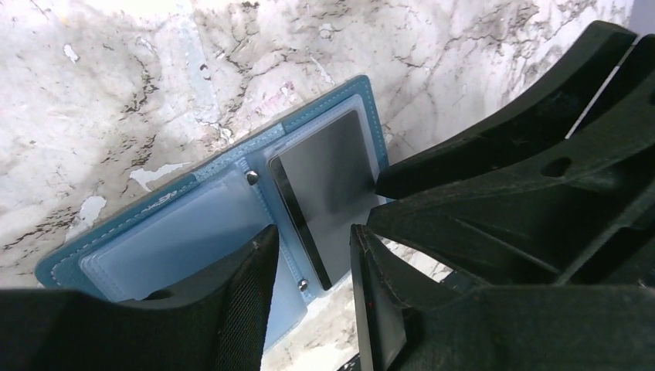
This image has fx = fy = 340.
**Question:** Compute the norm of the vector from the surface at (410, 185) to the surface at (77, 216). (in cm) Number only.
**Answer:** 14.5

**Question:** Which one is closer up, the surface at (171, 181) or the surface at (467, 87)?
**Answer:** surface at (171, 181)

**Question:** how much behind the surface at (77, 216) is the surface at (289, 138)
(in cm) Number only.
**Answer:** 4.0

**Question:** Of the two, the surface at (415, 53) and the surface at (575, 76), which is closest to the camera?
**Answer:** surface at (575, 76)

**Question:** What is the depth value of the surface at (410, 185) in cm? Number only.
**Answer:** 17.9

